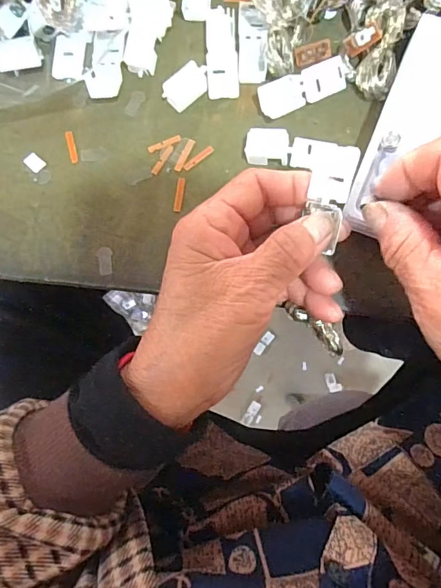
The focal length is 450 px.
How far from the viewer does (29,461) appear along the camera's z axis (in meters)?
0.223

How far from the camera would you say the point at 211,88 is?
0.936 ft

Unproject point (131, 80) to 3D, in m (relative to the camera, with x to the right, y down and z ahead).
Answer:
(-0.058, -0.140, 0.292)

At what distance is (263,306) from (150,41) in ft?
0.660

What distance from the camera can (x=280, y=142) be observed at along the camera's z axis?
272 millimetres

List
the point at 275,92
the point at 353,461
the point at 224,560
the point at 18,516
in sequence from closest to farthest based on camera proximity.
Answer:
the point at 18,516 → the point at 224,560 → the point at 275,92 → the point at 353,461

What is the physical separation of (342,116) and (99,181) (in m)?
0.161

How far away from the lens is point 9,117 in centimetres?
29.2

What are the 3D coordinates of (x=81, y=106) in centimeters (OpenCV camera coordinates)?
(-9.2, -12.4, 29.3)

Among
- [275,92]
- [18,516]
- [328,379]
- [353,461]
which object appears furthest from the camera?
[328,379]

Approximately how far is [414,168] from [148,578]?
21.5 centimetres

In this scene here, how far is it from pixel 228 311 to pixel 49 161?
0.569ft

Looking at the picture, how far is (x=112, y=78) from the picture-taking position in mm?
287

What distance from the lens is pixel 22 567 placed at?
21.5cm

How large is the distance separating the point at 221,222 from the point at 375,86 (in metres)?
0.146

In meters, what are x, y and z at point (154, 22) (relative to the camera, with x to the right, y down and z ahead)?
(-0.043, -0.175, 0.288)

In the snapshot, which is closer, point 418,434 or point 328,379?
point 418,434

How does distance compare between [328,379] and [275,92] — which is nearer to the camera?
[275,92]

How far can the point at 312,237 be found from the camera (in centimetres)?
21.8

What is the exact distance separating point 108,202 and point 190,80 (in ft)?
0.302

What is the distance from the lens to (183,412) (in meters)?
0.213

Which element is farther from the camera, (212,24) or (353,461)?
(353,461)

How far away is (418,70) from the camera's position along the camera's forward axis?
263mm
